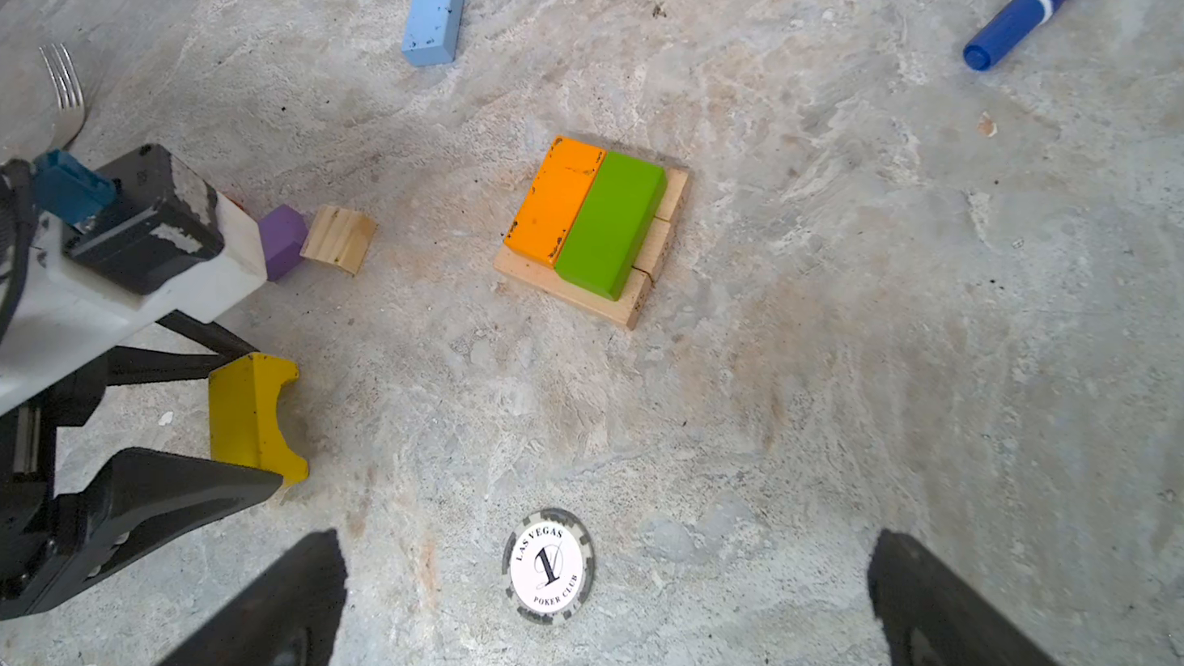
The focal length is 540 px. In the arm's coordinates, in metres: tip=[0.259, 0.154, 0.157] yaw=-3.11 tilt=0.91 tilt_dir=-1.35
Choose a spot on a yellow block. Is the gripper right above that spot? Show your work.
Yellow block: at (248, 420)
Spot straight below the gripper: (679, 534)
Error right in the image ≈ -0.196 m
Error up in the image ≈ 0.047 m
Image right, in the arm's axes = (cos(yaw), sin(yaw)) = (cos(-3.11), sin(-3.11)) = (-1.000, -0.032)
Image up, in the arm's axes = (-sin(yaw), cos(yaw)) = (0.032, -1.000)
Move = error right × image right + error up × image up = -0.196 × (-1.000, -0.032) + 0.047 × (0.032, -1.000) = (0.198, -0.041) m
New position = tip + move = (0.259, 0.154) + (0.198, -0.041) = (0.457, 0.113) m
Length of the move = √(0.198² + (-0.041)²) = 0.202 m
Lined up (within 0.02 m)? 0.202 ≥ 0.02, so no
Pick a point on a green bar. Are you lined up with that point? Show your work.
Green bar: at (611, 223)
Spot straight below the gripper: (679, 534)
Error right in the image ≈ -0.019 m
Error up in the image ≈ 0.119 m
Image right, in the arm's axes = (cos(yaw), sin(yaw)) = (cos(-3.11), sin(-3.11)) = (-1.000, -0.032)
Image up, in the arm's axes = (-sin(yaw), cos(yaw)) = (0.032, -1.000)
Move = error right × image right + error up × image up = -0.019 × (-1.000, -0.032) + 0.119 × (0.032, -1.000) = (0.023, -0.118) m
New position = tip + move = (0.259, 0.154) + (0.023, -0.118) = (0.282, 0.036) m
Length of the move = √(0.023² + (-0.118)²) = 0.120 m
Lined up (within 0.02 m)? 0.120 ≥ 0.02, so no
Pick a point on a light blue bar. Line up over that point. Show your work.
Light blue bar: at (433, 15)
Spot straight below the gripper: (679, 534)
Error right in the image ≈ -0.132 m
Error up in the image ≈ 0.272 m
Image right, in the arm's axes = (cos(yaw), sin(yaw)) = (cos(-3.11), sin(-3.11)) = (-1.000, -0.032)
Image up, in the arm's axes = (-sin(yaw), cos(yaw)) = (0.032, -1.000)
Move = error right × image right + error up × image up = -0.132 × (-1.000, -0.032) + 0.272 × (0.032, -1.000) = (0.141, -0.268) m
New position = tip + move = (0.259, 0.154) + (0.141, -0.268) = (0.400, -0.114) m
Length of the move = √(0.141² + (-0.268)²) = 0.303 m
Lined up to begin with (within 0.02 m)? 0.303 ≥ 0.02, so no
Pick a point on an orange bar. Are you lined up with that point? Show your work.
Orange bar: at (556, 201)
Spot straight below the gripper: (679, 534)
Error right in the image ≈ -0.046 m
Error up in the image ≈ 0.134 m
Image right, in the arm's axes = (cos(yaw), sin(yaw)) = (cos(-3.11), sin(-3.11)) = (-1.000, -0.032)
Image up, in the arm's axes = (-sin(yaw), cos(yaw)) = (0.032, -1.000)
Move = error right × image right + error up × image up = -0.046 × (-1.000, -0.032) + 0.134 × (0.032, -1.000) = (0.050, -0.133) m
New position = tip + move = (0.259, 0.154) + (0.050, -0.133) = (0.309, 0.021) m
Length of the move = √(0.050² + (-0.133)²) = 0.142 m
Lined up (within 0.02 m)? 0.142 ≥ 0.02, so no
